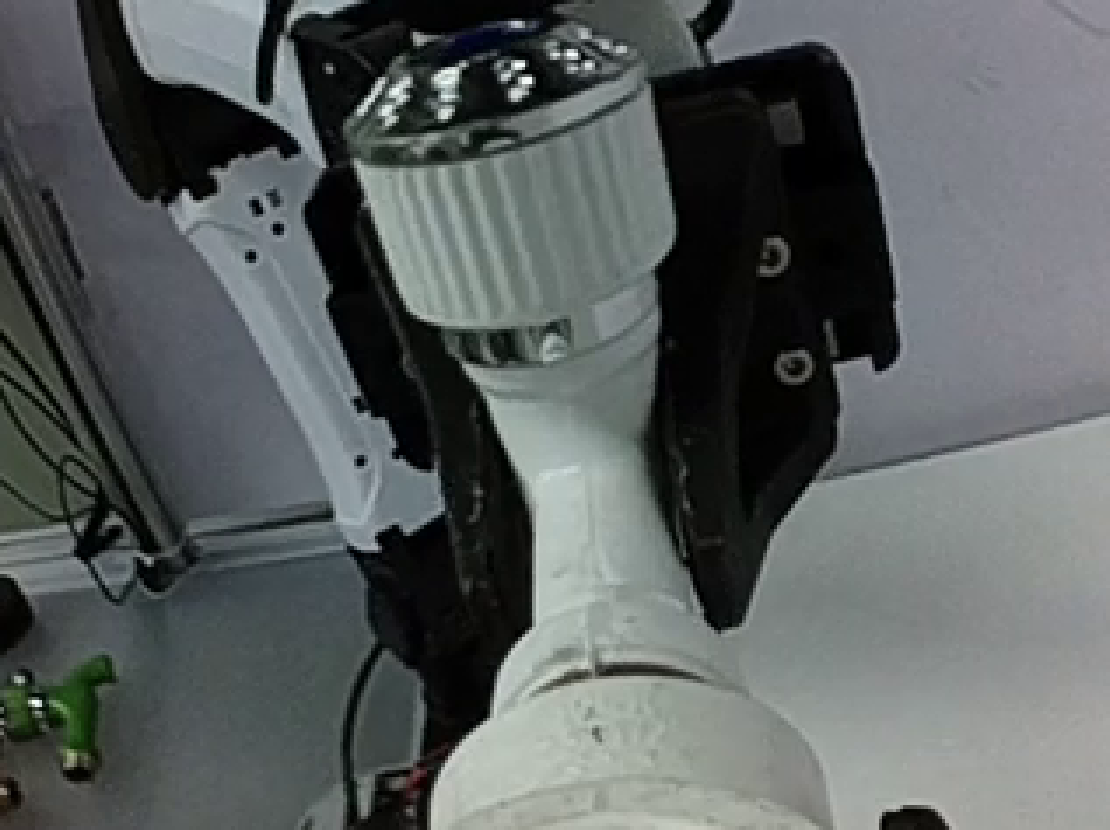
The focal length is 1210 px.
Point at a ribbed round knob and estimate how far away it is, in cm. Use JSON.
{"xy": [505, 145], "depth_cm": 12.2}
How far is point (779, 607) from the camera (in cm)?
70.2
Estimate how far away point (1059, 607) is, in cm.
64.9
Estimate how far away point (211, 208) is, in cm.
52.2
